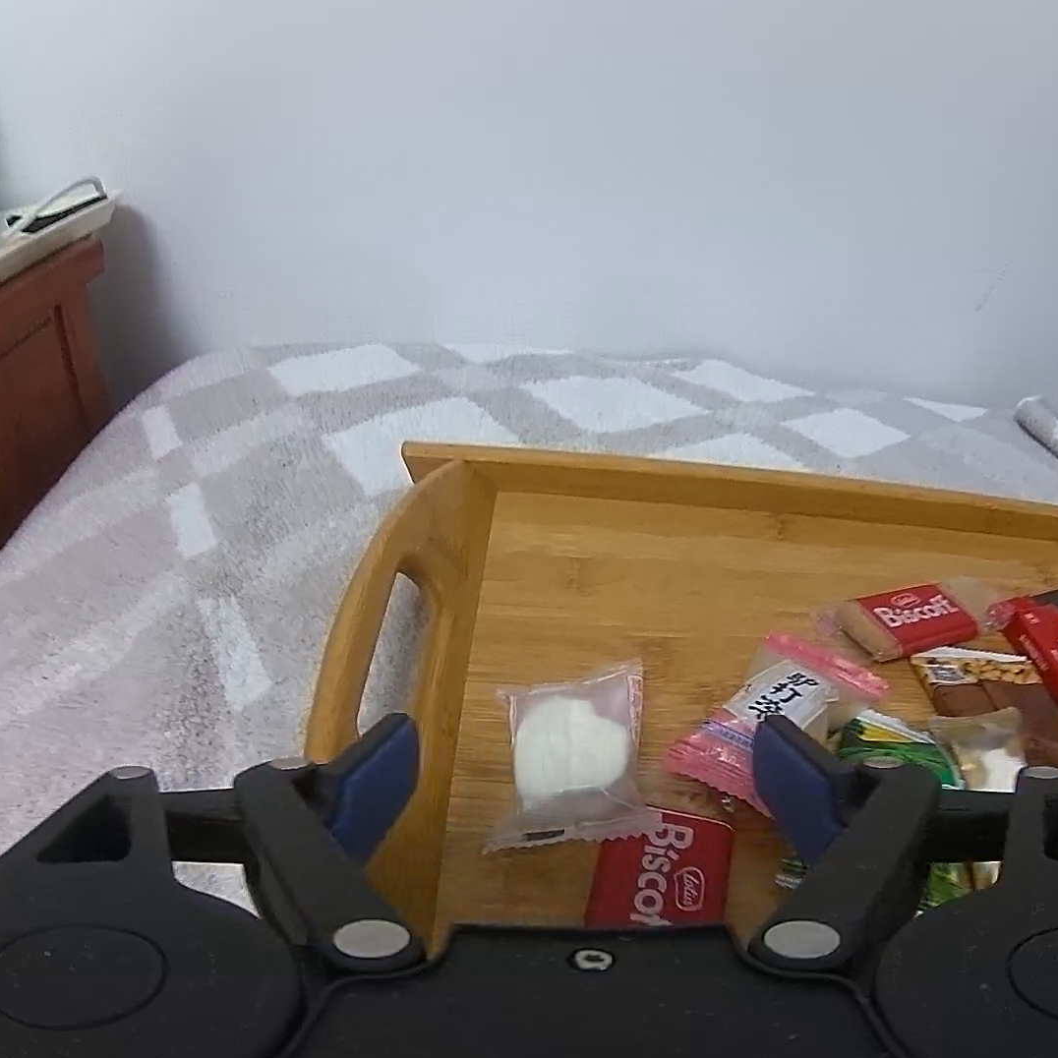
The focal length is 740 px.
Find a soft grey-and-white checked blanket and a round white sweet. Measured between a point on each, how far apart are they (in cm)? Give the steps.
Soft grey-and-white checked blanket: pixel (155, 610), depth ≈ 25.6 cm
Round white sweet: pixel (565, 747), depth ≈ 19.4 cm
Gap across the image ≈ 17.0 cm
Depth gap = 25.6 - 19.4 = 6.2 cm
Total distance = √(gap across the image² + depth gap²) = √(17.0² + 6.2²) = 18.1 cm
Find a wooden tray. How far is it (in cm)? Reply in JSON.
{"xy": [549, 565], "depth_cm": 28.5}
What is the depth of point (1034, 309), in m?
0.526
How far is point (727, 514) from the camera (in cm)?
32.3
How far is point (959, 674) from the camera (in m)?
0.246
